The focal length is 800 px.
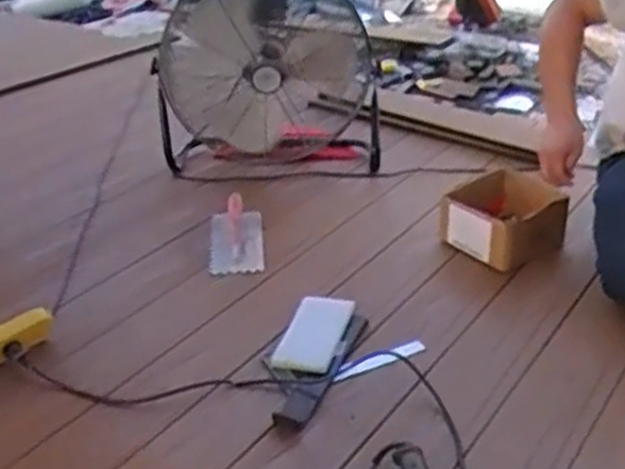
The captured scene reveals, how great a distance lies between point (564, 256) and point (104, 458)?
1038 millimetres

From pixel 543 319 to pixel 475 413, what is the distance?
307mm

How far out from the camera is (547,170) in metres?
1.490

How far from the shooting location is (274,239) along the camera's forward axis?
1.838 meters

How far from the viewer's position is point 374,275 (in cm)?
171.2

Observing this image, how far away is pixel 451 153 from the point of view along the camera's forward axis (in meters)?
2.258

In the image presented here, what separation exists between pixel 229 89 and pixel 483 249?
78.8 cm

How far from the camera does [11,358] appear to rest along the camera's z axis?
55.99 inches

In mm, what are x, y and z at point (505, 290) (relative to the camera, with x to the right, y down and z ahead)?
(391, 114, 1634)

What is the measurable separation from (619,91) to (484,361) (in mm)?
627

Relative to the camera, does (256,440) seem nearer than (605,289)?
Yes

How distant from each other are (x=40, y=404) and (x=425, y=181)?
3.727ft

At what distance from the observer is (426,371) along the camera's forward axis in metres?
1.432

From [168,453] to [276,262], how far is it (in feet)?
1.909

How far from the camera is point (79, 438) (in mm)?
1314

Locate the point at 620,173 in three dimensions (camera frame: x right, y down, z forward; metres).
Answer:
(0.648, -0.128, 1.687)

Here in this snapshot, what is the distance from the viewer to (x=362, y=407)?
4.399 feet

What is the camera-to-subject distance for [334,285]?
168.4 centimetres

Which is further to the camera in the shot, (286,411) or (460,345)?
(460,345)

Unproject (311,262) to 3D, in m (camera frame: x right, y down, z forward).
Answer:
(-0.001, 0.060, 1.757)

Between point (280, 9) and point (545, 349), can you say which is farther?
point (280, 9)

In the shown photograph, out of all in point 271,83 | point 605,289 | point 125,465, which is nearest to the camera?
point 125,465

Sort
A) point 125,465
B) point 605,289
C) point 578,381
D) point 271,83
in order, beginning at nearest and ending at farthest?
point 125,465
point 578,381
point 605,289
point 271,83
